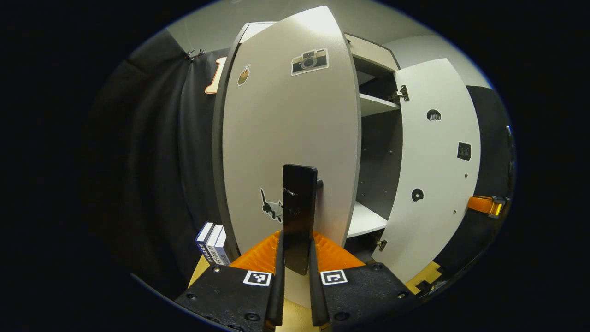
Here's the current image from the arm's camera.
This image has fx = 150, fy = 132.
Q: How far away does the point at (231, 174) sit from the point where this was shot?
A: 23.8 cm.
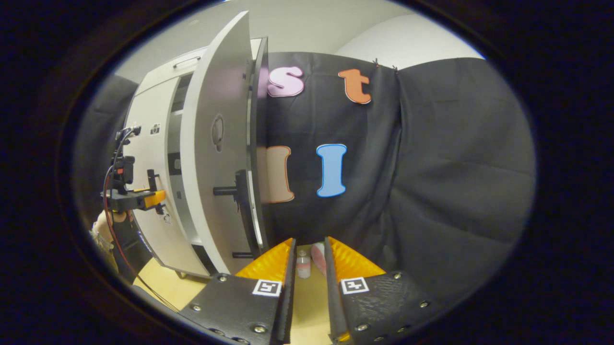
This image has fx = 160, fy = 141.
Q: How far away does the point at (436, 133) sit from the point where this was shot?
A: 43.0 cm.
